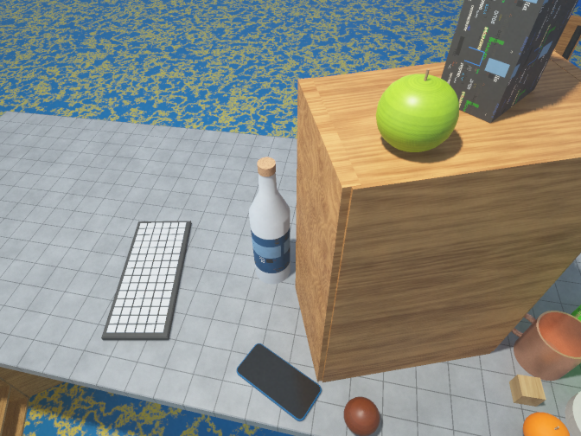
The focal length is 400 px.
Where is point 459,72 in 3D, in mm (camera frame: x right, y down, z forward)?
(171, -148, 413)

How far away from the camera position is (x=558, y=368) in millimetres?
674

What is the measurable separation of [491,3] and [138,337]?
73.6 centimetres

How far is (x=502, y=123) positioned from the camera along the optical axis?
1.374 ft

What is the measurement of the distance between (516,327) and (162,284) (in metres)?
0.703

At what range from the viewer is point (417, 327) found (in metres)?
0.599

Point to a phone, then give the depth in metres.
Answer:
(279, 381), 0.695 metres

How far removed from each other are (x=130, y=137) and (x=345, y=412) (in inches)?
38.64

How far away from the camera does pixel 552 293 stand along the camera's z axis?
2.718 feet

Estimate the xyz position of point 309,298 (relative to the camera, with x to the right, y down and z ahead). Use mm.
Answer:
(29, 134, 657)

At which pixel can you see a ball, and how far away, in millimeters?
(361, 416), 616 millimeters

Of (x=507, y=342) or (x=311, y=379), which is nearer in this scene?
(x=311, y=379)

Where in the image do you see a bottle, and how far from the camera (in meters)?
(270, 227), 0.702 meters

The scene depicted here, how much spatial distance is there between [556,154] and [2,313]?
0.974m

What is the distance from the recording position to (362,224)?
1.291 ft

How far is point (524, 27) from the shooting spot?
0.351m

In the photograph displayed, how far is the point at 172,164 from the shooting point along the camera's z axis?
3.624 feet

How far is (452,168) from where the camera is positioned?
37.3 cm

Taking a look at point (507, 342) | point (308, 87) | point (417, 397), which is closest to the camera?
point (308, 87)

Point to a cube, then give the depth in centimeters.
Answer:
(526, 390), 66.6 centimeters

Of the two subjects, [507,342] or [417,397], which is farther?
[507,342]
